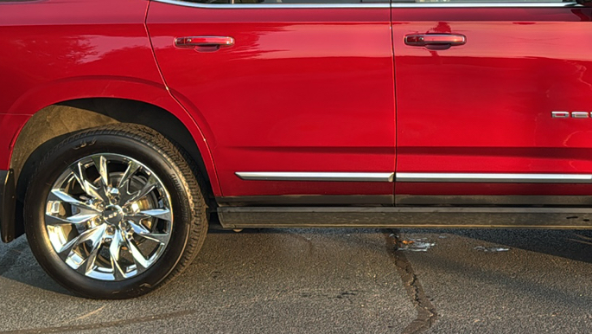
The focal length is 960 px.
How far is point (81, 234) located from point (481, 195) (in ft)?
6.31

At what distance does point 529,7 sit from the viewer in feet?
13.9

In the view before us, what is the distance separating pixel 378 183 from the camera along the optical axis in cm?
446

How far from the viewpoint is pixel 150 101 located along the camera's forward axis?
458 centimetres

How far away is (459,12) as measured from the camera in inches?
168

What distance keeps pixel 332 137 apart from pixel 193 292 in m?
1.09

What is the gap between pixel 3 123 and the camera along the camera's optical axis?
4.74 m

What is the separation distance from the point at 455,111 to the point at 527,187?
487 millimetres

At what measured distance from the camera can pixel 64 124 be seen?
191 inches

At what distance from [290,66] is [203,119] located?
500 mm

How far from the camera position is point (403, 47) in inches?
168

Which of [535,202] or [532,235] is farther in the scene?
[532,235]

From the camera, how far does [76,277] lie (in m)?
4.80

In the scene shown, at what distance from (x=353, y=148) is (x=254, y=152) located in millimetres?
471

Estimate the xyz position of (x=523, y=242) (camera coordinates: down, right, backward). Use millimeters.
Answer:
(430, 1287, -5406)

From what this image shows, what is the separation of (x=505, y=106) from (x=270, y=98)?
3.50ft

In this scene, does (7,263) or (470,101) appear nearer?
(470,101)

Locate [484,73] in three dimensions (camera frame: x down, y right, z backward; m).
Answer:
(-0.41, 0.84, -4.21)

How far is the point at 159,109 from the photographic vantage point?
4.72 m

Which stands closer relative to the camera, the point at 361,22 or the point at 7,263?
the point at 361,22

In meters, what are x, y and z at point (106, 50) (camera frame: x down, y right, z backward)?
(-0.54, -0.87, -4.55)
